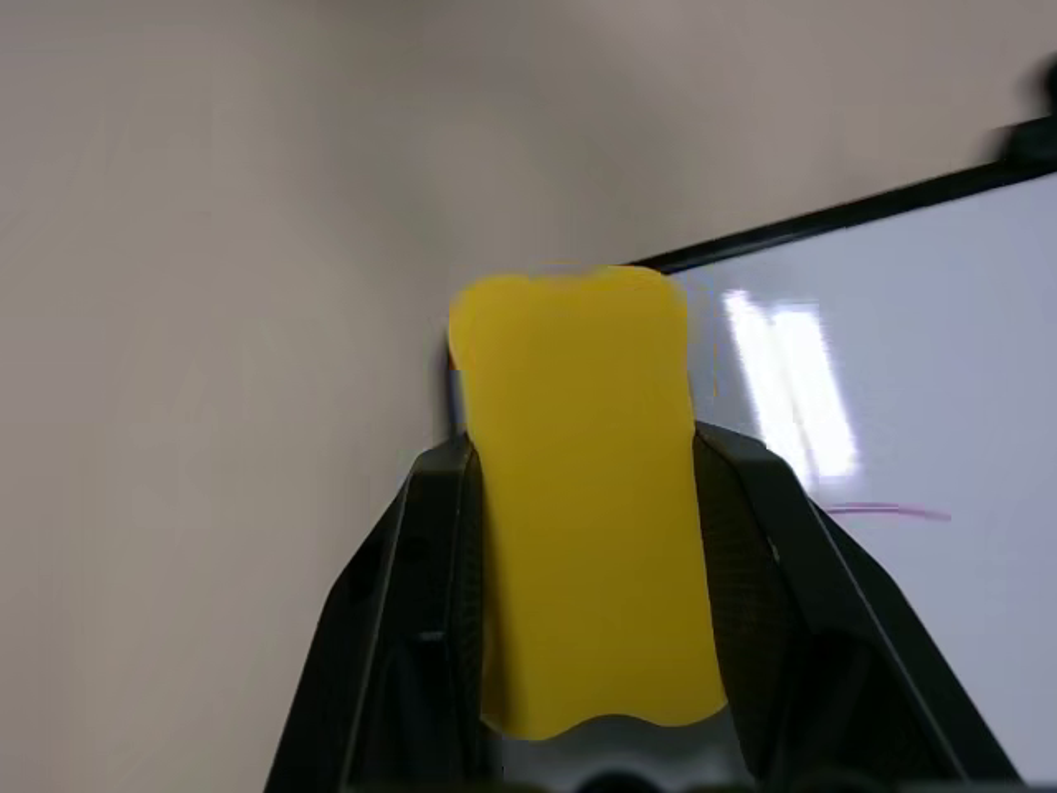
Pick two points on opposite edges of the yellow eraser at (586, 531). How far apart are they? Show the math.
Physical size ≈ 6.2 cm
Opposite edges: (562, 276), (604, 715)
Size in pixels = sqrt((604 - 562)^2 + (715 - 276)^2) = 441 px
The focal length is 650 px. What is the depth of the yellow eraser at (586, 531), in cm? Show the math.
Depth = focal length * physical size / size in pixels = 650 * 6.2 / 441 = 9.1 cm
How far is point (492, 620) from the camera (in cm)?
8.7
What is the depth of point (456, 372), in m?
0.10
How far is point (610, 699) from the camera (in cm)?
8.6
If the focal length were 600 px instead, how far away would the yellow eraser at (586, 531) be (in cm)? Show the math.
Depth = focal length * physical size / size in pixels = 600 * 6.2 / 441 = 8.4 cm
